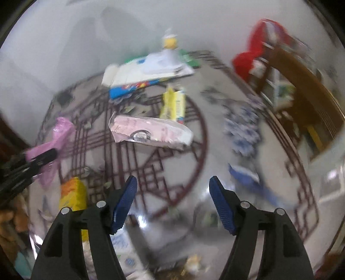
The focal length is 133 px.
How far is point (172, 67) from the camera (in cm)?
38.0
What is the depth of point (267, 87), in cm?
64.3
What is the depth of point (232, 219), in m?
0.064
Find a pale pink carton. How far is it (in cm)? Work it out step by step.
Location: (150, 133)
Edges: (148, 145), (152, 118)
Apparent size = sqrt((152 - 148)^2 + (145 - 118)^2) = 27 px
Physical size: about 5.2 cm
Depth = focal length * physical size / apparent size = 133 * 5.2 / 27 = 25.6 cm
